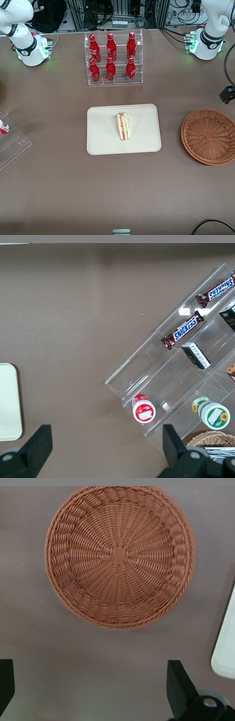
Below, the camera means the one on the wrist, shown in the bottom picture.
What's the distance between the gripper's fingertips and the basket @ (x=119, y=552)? approx. 391 mm
